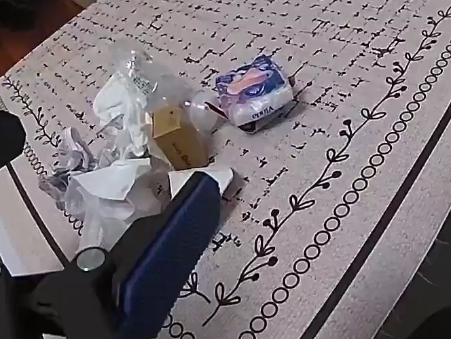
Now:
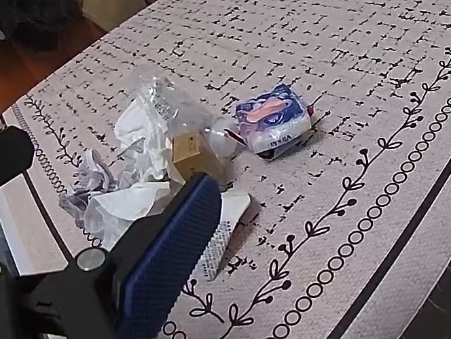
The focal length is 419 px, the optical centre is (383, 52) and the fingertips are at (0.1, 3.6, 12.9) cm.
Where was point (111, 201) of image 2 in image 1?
[91, 181]
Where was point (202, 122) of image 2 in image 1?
[182, 95]
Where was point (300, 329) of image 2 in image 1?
[289, 306]
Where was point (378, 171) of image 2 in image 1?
[362, 142]
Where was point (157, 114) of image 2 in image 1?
[137, 88]
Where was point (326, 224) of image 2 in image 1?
[311, 197]
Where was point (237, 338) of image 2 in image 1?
[225, 318]
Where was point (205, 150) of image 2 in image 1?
[186, 124]
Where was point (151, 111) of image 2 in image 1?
[130, 86]
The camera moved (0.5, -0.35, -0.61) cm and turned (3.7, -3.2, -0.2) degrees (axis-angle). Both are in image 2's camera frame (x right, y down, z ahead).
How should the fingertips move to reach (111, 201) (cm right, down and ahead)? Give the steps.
Same point in image 1: (91, 181)
Lens distortion: too large to triangulate
Depth by eye ≈ 24.5 cm
Right of the camera ≈ -20.0 cm
Down from the camera ≈ 10.9 cm
From the fingertips = (right, down, depth) − fingertips = (-20.0, 10.9, 24.5) − (0.1, 3.6, 12.9) = (-20.1, 7.3, 11.6) cm
Between the fingers? no
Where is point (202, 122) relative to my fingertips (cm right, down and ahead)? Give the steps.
Same point in image 1: (182, 95)
Lens distortion: too large to triangulate
Depth by eye ≈ 34.2 cm
Right of the camera ≈ -16.0 cm
Down from the camera ≈ 6.1 cm
From the fingertips = (right, down, depth) − fingertips = (-16.0, 6.1, 34.2) − (0.1, 3.6, 12.9) = (-16.1, 2.5, 21.3) cm
Between the fingers? no
